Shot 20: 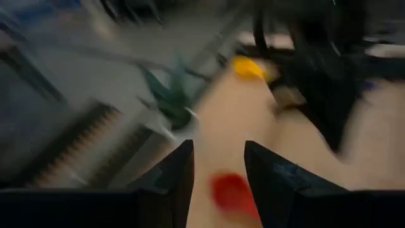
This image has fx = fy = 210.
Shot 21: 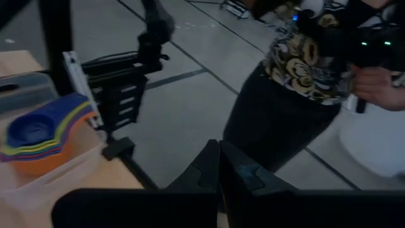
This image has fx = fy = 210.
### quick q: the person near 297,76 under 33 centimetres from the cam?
No

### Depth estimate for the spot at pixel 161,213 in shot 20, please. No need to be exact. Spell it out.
Five centimetres

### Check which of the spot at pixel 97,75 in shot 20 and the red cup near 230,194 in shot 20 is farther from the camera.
The spot at pixel 97,75 in shot 20

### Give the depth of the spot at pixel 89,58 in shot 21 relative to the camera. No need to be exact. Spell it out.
One hundred ninety-nine centimetres

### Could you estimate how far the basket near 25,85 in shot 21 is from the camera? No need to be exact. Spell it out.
Thirty-five centimetres

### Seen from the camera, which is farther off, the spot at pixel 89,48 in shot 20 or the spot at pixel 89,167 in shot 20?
The spot at pixel 89,48 in shot 20

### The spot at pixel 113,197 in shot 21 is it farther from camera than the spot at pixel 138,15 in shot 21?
No

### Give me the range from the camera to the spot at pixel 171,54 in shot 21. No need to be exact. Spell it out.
Two hundred fifty-one centimetres

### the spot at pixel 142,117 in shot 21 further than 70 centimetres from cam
Yes

